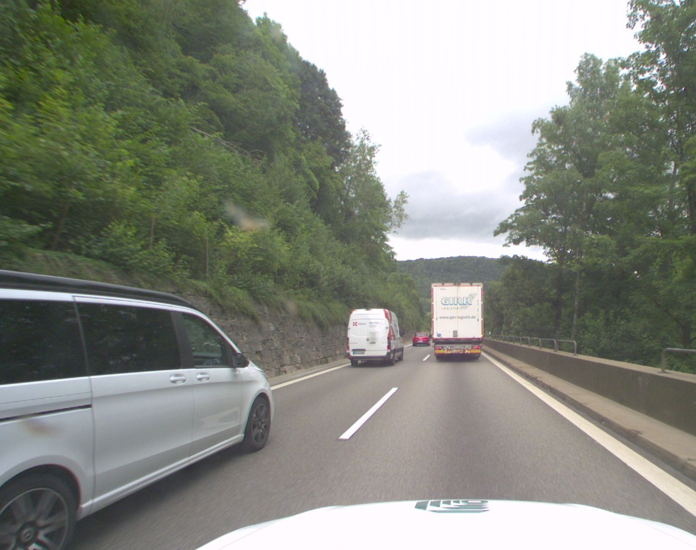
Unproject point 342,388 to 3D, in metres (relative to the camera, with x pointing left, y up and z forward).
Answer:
(0.12, -3.05, 12.25)

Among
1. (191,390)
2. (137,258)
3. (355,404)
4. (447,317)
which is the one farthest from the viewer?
(447,317)

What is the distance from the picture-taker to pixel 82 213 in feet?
33.7

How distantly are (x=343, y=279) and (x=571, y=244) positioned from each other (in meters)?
16.8

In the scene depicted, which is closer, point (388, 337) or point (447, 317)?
point (388, 337)

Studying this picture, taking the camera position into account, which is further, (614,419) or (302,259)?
(302,259)

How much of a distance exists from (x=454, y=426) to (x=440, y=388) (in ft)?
16.7

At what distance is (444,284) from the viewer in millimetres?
21266

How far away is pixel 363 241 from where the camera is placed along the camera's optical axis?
220ft

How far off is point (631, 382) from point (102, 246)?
1051cm

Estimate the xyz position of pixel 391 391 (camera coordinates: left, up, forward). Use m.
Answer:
(-1.13, -2.94, 11.33)

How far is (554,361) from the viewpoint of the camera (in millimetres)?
12759

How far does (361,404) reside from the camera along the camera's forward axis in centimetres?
928

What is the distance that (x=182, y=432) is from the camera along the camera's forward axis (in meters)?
4.42

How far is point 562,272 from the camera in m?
36.7

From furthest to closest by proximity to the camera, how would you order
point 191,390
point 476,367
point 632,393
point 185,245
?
point 476,367 > point 185,245 > point 632,393 > point 191,390

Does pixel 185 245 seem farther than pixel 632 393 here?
Yes

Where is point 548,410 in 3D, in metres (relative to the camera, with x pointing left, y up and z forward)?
(-3.76, -2.48, 7.68)

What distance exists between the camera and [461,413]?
7.68 meters

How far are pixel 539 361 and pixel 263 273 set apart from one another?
11135 mm

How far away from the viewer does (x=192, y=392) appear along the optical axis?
4.69 m

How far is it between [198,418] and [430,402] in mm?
5652

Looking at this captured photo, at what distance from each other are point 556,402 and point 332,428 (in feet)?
15.6
